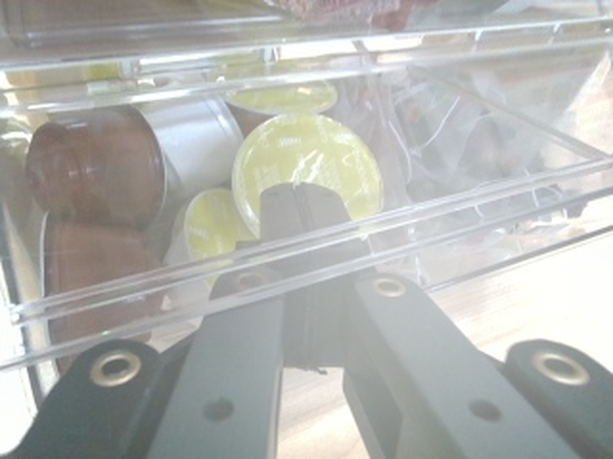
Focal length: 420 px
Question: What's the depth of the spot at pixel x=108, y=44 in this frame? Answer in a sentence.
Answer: The scene depth at the spot at pixel x=108, y=44 is 111 millimetres.

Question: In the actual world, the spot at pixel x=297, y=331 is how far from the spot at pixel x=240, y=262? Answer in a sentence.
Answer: Measured point to point, the spot at pixel x=297, y=331 and the spot at pixel x=240, y=262 are 18 millimetres apart.

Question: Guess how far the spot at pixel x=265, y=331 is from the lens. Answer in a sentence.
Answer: The distance from the camera to the spot at pixel x=265, y=331 comes out to 66 millimetres.

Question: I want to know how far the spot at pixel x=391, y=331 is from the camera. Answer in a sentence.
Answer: In this image, the depth of the spot at pixel x=391, y=331 is roughly 66 millimetres.

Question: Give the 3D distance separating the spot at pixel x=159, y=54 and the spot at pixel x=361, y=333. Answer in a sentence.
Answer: The direct distance between the spot at pixel x=159, y=54 and the spot at pixel x=361, y=333 works out to 98 millimetres.

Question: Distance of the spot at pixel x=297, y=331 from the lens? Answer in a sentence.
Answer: Relative to the camera, the spot at pixel x=297, y=331 sits at a depth of 85 millimetres.

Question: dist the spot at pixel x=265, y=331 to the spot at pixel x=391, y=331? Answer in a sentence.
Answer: The real-world distance between the spot at pixel x=265, y=331 and the spot at pixel x=391, y=331 is approximately 20 millimetres.

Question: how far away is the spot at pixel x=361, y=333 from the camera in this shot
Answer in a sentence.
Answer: The spot at pixel x=361, y=333 is at a depth of 73 millimetres.

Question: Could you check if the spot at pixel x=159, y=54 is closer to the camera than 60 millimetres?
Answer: No.

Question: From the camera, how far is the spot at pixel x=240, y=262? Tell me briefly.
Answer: The depth of the spot at pixel x=240, y=262 is 84 millimetres.

